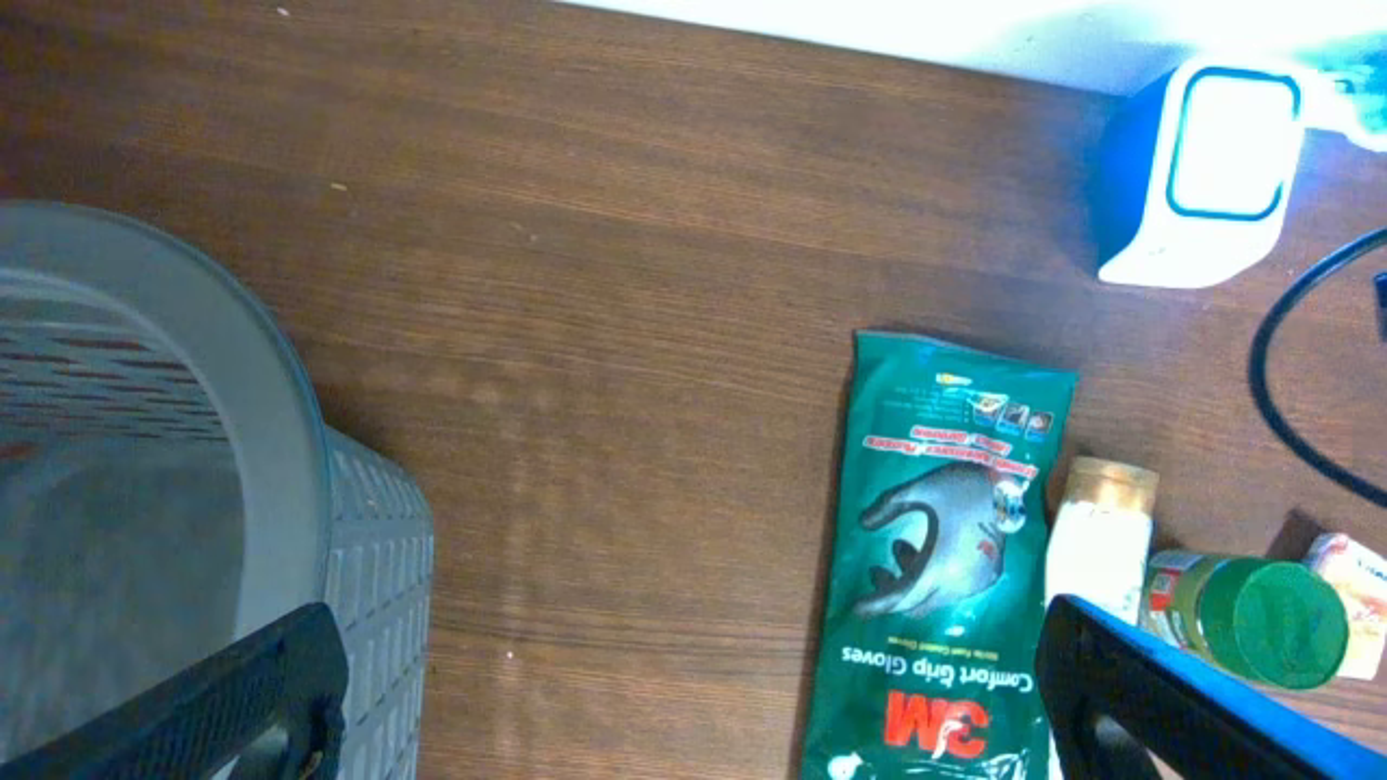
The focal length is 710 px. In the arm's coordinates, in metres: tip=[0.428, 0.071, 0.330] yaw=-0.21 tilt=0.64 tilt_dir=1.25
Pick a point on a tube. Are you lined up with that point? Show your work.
Tube: at (1097, 553)
Going straight down, the gripper lands at: (646, 546)
Gap right in the image: about 0.265 m
Gap up in the image: about -0.002 m
Image right, in the arm's axes = (cos(yaw), sin(yaw)) = (cos(-0.21), sin(-0.21)) = (0.978, -0.208)
Image up, in the arm's axes = (-sin(yaw), cos(yaw)) = (0.208, 0.978)
Move = gap right * image right + gap up * image up = 0.265 * (0.978, -0.208) + (-0.002) * (0.208, 0.978) = (0.259, -0.057) m
Target = tip + move = (0.428, 0.071) + (0.259, -0.057) = (0.687, 0.014) m
Length of the move = sqrt(0.259^2 + (-0.057)^2) = 0.265 m
Lined up (within 0.02 m)? 0.265 >= 0.02, so no
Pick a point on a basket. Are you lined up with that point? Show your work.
Basket: at (196, 499)
Going straight down, the gripper lands at: (646, 546)
Gap right in the image: about -0.258 m
Gap up in the image: about 0.025 m
Image right, in the arm's axes = (cos(yaw), sin(yaw)) = (cos(-0.21), sin(-0.21)) = (0.978, -0.208)
Image up, in the arm's axes = (-sin(yaw), cos(yaw)) = (0.208, 0.978)
Move = gap right * image right + gap up * image up = -0.258 * (0.978, -0.208) + 0.025 * (0.208, 0.978) = (-0.247, 0.078) m
Target = tip + move = (0.428, 0.071) + (-0.247, 0.078) = (0.181, 0.149) m
Length of the move = sqrt((-0.247)^2 + 0.078^2) = 0.259 m
Lined up (within 0.02 m)? 0.259 >= 0.02, so no
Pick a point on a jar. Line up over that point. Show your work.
Jar: at (1264, 620)
Going straight down, the gripper lands at: (646, 546)
Gap right in the image: about 0.324 m
Gap up in the image: about -0.033 m
Image right, in the arm's axes = (cos(yaw), sin(yaw)) = (cos(-0.21), sin(-0.21)) = (0.978, -0.208)
Image up, in the arm's axes = (-sin(yaw), cos(yaw)) = (0.208, 0.978)
Move = gap right * image right + gap up * image up = 0.324 * (0.978, -0.208) + (-0.033) * (0.208, 0.978) = (0.310, -0.100) m
Target = tip + move = (0.428, 0.071) + (0.310, -0.100) = (0.738, -0.029) m
Length of the move = sqrt(0.310^2 + (-0.100)^2) = 0.326 m
Lined up to begin with (within 0.02 m)? 0.326 >= 0.02, so no
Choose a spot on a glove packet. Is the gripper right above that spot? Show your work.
Glove packet: at (943, 564)
Going straight down, the gripper lands at: (646, 546)
Gap right in the image: about 0.177 m
Gap up in the image: about -0.008 m
Image right, in the arm's axes = (cos(yaw), sin(yaw)) = (cos(-0.21), sin(-0.21)) = (0.978, -0.208)
Image up, in the arm's axes = (-sin(yaw), cos(yaw)) = (0.208, 0.978)
Move = gap right * image right + gap up * image up = 0.177 * (0.978, -0.208) + (-0.008) * (0.208, 0.978) = (0.171, -0.045) m
Target = tip + move = (0.428, 0.071) + (0.171, -0.045) = (0.599, 0.026) m
Length of the move = sqrt(0.171^2 + (-0.045)^2) = 0.177 m
Lined up (within 0.02 m)? 0.177 >= 0.02, so no
